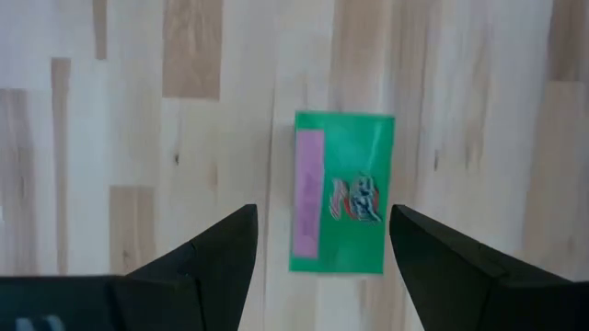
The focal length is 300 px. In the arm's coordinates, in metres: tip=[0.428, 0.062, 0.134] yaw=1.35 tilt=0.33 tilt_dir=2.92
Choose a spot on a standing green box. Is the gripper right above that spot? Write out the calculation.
Standing green box: at (342, 191)
Going straight down, the gripper lands at: (322, 211)
Offset right in the picture ≈ 0.008 m
Offset up in the picture ≈ 0.008 m
Picture right, in the arm's axes = (cos(yaw), sin(yaw)) = (cos(1.35), sin(1.35)) = (0.219, 0.976)
Picture up, in the arm's axes = (-sin(yaw), cos(yaw)) = (-0.976, 0.219)
Move = offset right · picture right + offset up · picture up = 0.008 · (0.219, 0.976) + 0.008 · (-0.976, 0.219) = (-0.006, 0.010) m
Goal = tip + move = (0.428, 0.062) + (-0.006, 0.010) = (0.422, 0.072) m
Distance to move = √((-0.006)² + 0.010²) = 0.012 m
Lined up (within 0.02 m)? 0.012 < 0.02, so yes
